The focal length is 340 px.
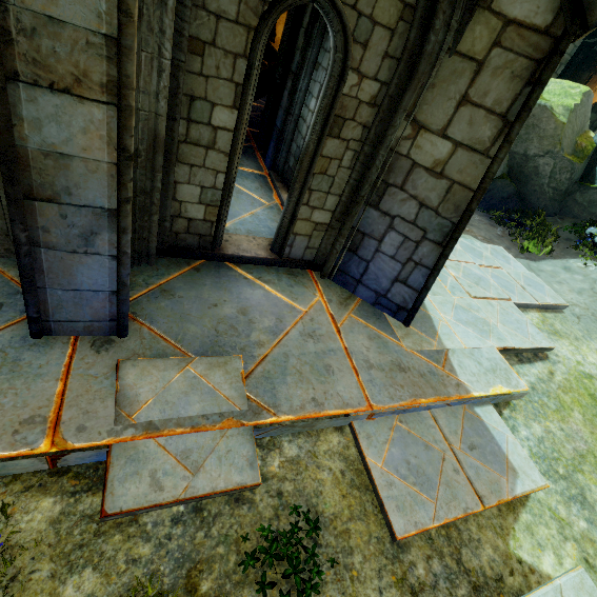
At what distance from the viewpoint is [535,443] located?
4.23 m

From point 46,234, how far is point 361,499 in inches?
132

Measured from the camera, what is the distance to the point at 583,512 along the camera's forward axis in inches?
146

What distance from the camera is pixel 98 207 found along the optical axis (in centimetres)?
250

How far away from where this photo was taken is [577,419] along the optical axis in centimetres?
486

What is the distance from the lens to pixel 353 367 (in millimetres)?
3895

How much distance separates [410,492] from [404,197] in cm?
316

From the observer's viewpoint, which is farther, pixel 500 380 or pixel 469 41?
pixel 500 380

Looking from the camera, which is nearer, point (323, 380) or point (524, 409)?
point (323, 380)

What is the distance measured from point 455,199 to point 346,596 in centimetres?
381

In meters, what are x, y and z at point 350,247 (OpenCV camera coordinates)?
(0.73, -0.71, 4.65)

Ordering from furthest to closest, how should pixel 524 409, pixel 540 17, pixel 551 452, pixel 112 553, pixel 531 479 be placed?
pixel 524 409
pixel 551 452
pixel 531 479
pixel 540 17
pixel 112 553

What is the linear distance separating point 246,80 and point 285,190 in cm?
341

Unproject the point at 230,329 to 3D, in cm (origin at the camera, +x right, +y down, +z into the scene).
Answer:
(-74, 33, 374)

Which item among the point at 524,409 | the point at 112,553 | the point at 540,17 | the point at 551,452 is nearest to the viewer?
the point at 112,553

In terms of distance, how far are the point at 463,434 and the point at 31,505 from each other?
400cm

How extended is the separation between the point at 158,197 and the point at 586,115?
14553mm

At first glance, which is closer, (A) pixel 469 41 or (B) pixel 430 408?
(A) pixel 469 41

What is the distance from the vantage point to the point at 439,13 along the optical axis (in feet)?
9.68

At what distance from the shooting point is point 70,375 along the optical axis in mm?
2855

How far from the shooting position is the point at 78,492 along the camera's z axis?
250 centimetres

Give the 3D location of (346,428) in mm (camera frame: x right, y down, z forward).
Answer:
(516, 1355, 3552)

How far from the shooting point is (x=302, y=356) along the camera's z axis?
378 cm
